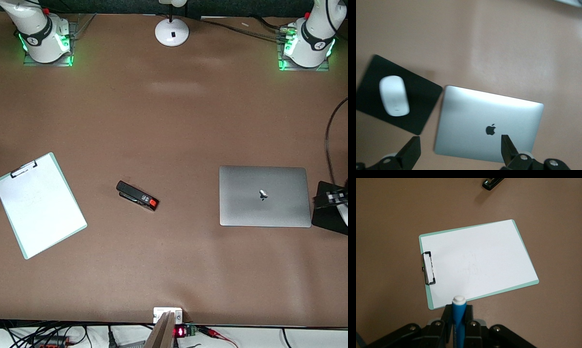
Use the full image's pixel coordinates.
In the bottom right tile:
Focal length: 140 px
Q: Out of the spot at (488, 271) and the spot at (440, 213), which one is the farther away?
A: Probably the spot at (440, 213).
Q: Which object, the blue marker seen at (459, 320) or the spot at (558, 207), has more distance to the camera?
A: The spot at (558, 207) sits farther back.
Q: Estimate depth: the spot at (407, 305).
A: Maybe 13.9 inches.
Q: Which is farther out, the spot at (498, 213) or the spot at (409, 297)?
A: Probably the spot at (498, 213).
